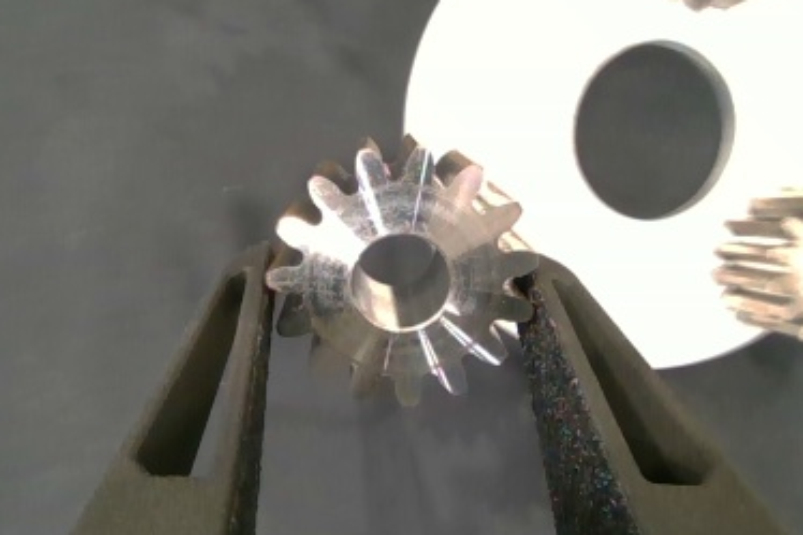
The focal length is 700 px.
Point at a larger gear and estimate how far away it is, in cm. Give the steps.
Pixel: (389, 306)
Edge pixels: (311, 197), (503, 346)
Span in the image = sqrt((503 - 311)^2 + (346 - 197)^2) = 243 px
True span: about 4.0 cm
Distance = focal length * true span / span in the image = 700 * 4.0 / 243 = 11.5 cm
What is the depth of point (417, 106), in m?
0.20
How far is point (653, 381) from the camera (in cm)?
9.2
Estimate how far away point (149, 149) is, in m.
0.20
